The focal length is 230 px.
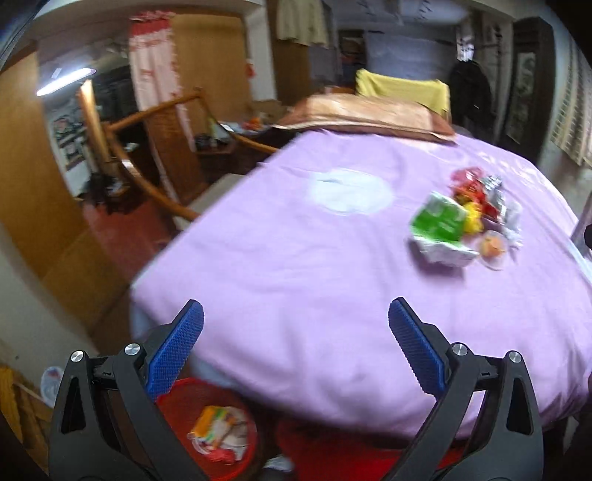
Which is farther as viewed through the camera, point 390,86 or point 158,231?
point 158,231

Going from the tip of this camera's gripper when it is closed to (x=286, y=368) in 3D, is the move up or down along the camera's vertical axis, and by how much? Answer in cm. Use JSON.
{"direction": "down", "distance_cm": 7.6}

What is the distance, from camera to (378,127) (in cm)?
61.8

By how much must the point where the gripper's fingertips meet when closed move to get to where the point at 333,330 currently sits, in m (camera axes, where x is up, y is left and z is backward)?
(-0.051, -0.034, -0.066)

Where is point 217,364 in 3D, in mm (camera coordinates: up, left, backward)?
(-119, 75, -181)

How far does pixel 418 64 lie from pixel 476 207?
5.13 metres

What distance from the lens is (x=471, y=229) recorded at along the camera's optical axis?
0.868ft

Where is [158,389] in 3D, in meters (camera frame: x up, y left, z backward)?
(-0.053, 0.048, -0.056)

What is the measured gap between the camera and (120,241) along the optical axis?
1.90m

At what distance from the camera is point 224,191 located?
0.96 metres

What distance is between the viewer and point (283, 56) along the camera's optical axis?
1.86 m

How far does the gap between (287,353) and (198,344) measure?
90 millimetres

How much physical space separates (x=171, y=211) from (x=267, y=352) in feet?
1.98

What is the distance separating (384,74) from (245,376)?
5.39 m

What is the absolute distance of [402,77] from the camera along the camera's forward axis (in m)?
3.57

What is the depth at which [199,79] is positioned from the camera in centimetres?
151.8

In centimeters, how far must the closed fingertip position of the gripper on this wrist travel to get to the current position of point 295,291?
10.7

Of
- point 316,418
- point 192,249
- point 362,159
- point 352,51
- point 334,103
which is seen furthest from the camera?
point 352,51

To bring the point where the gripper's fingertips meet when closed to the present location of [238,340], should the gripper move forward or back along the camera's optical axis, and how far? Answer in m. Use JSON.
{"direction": "forward", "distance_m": 0.060}

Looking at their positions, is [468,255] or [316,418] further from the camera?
[468,255]

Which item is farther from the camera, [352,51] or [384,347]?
[352,51]

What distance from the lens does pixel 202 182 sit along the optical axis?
1.00m

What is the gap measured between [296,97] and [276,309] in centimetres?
251.9

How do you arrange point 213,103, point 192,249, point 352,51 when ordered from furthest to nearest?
point 352,51 → point 213,103 → point 192,249

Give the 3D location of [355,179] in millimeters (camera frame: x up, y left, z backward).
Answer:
(111, -110, -416)

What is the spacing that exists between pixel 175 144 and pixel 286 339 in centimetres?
95.0

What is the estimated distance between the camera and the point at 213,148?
5.692ft
